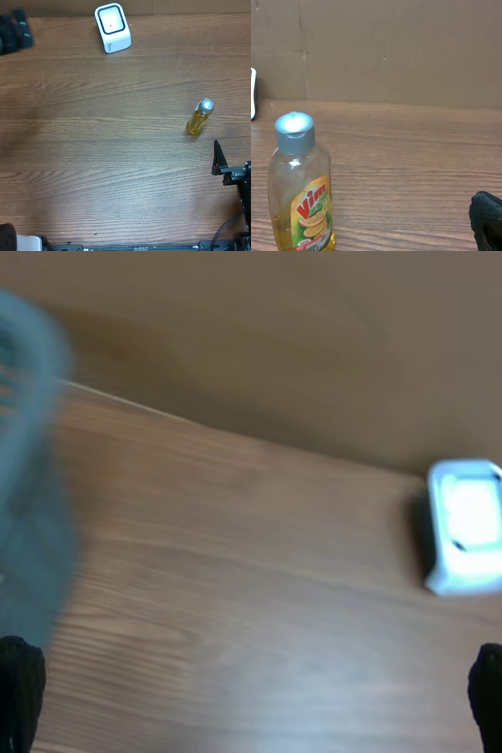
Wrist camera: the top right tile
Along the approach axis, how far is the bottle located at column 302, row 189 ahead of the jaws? Roughly 8.9 centimetres.
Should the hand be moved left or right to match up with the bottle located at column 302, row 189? Left.
